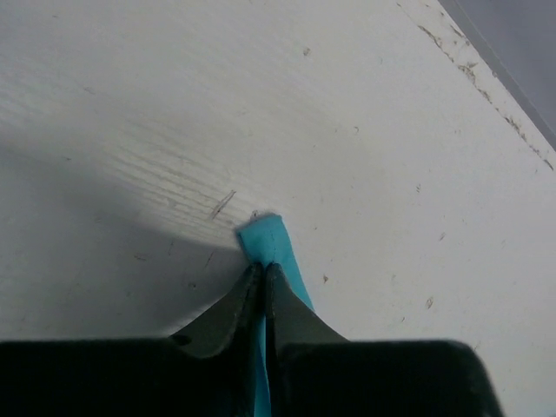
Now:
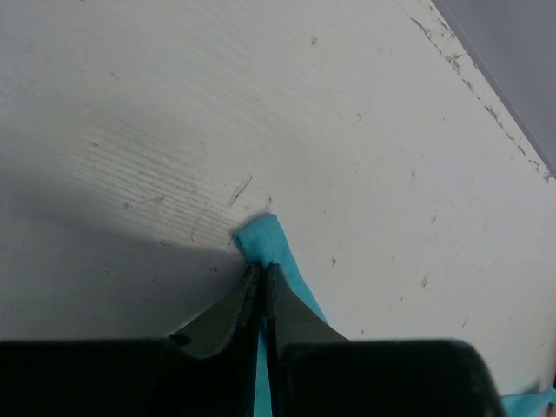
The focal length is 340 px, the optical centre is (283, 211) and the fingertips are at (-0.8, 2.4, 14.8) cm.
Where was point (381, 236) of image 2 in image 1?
[381, 253]
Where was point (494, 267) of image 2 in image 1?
[513, 288]
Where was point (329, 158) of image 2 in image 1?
[322, 172]
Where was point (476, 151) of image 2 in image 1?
[493, 165]
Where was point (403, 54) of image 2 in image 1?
[408, 63]
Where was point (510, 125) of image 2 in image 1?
[535, 137]
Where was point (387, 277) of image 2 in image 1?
[386, 296]
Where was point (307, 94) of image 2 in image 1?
[297, 106]
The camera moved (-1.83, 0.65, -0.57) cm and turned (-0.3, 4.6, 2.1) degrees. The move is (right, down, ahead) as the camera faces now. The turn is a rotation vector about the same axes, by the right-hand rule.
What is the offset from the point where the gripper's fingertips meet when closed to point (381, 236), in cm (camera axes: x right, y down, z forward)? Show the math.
In image 1: (381, 253)
Lens distortion: small
Corrected for the turn = (381, 253) rotated by (0.3, -4.6, -2.1) degrees = (353, 247)
Parallax in x = 353 - 381 = -28 px
Pixels from centre = 353 - 283 = 70 px
Depth = (focal length · move right - pixels from centre · move ahead) / parallax = (340 · (-1.83) - 70 · (-0.57)) / (-28) = (-622.2 - (-39.9)) / (-28) = -582.3 / (-28) = 20.8 cm
Right of the camera = (x - centre x) · depth / focal length = (381 - 283) · 20.8 / 340 = 6.0 cm
Down from the camera = (y - centre y) · depth / focal length = (236 - 211) · 20.8 / 340 = 1.5 cm
From the fingertips = (right, down, depth) - fingertips = (6.0, 1.5, 20.8) - (-0.8, 2.4, 14.8) = (6.8, -0.9, 6.0) cm
Between the fingers? no
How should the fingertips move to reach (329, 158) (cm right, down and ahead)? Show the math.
In image 1: (322, 172)
Lens distortion: small
Corrected for the turn = (322, 172) rotated by (0.3, -4.6, -2.1) degrees = (293, 170)
Parallax in x = 293 - 329 = -36 px
Pixels from centre = 293 - 283 = 10 px
Depth = (focal length · move right - pixels from centre · move ahead) / parallax = (340 · (-1.83) - 10 · (-0.57)) / (-36) = (-622.2 - (-5.7)) / (-36) = -616.5 / (-36) = 17.1 cm
Right of the camera = (x - centre x) · depth / focal length = (329 - 283) · 17.1 / 340 = 2.3 cm
Down from the camera = (y - centre y) · depth / focal length = (158 - 211) · 17.1 / 340 = -2.7 cm
From the fingertips = (right, down, depth) - fingertips = (2.3, -2.7, 17.1) - (-0.8, 2.4, 14.8) = (3.1, -5.1, 2.3) cm
Between the fingers? no
